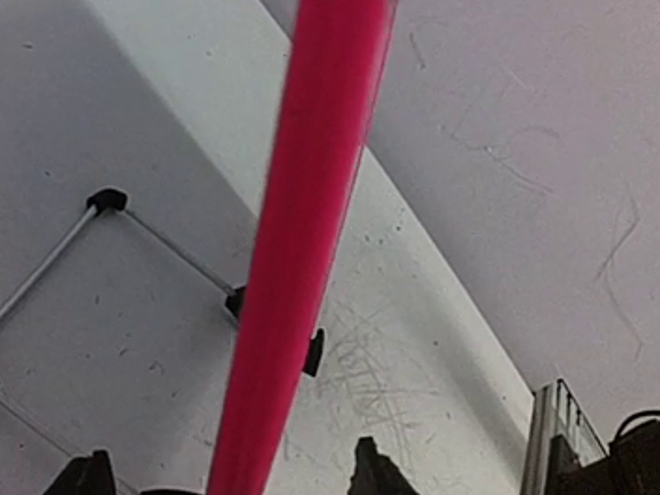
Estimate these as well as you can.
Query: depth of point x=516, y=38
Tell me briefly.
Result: Depth: 684 mm.
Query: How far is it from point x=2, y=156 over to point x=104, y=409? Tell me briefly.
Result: Roughly 141 mm in a straight line.
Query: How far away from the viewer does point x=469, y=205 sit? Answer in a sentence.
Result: Its depth is about 753 mm.
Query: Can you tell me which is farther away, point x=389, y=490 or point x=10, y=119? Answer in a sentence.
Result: Point x=10, y=119 is deeper.
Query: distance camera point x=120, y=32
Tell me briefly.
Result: 449 mm or so.
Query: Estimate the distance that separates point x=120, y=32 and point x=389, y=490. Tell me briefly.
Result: Just about 445 mm.
